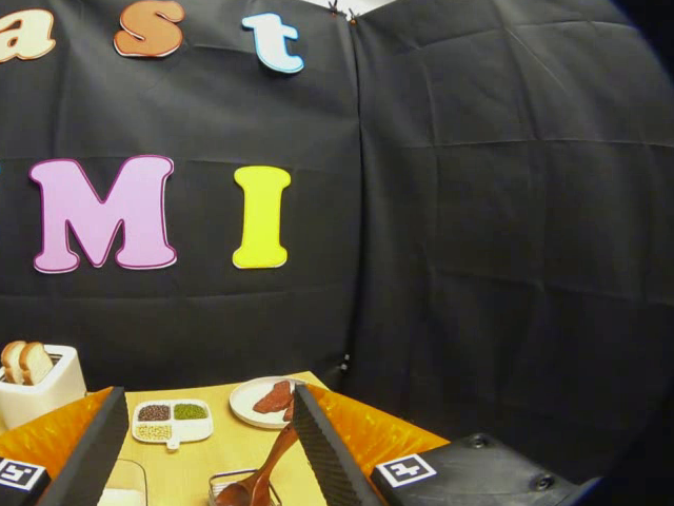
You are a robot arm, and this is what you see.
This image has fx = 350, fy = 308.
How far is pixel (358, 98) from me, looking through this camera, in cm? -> Around 115.1 cm.
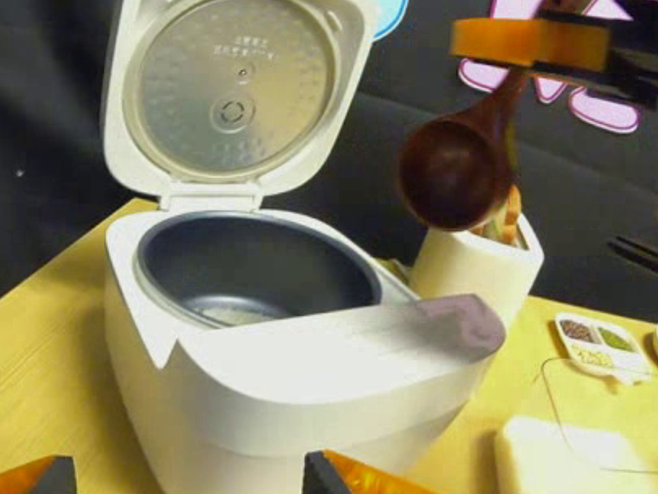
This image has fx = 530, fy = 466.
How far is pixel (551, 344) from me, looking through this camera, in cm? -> Around 73.2 cm.
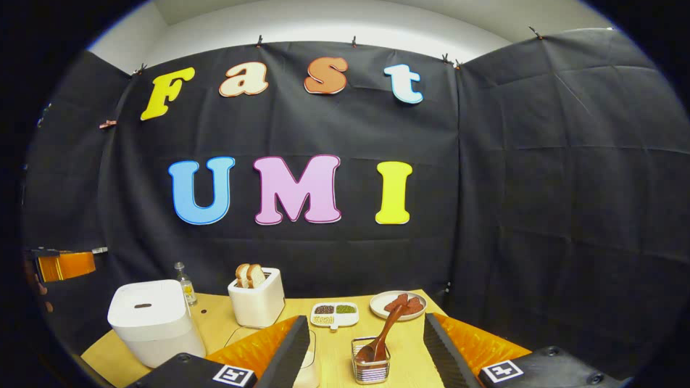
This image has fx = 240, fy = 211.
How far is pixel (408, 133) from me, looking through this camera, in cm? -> Around 104.4 cm.
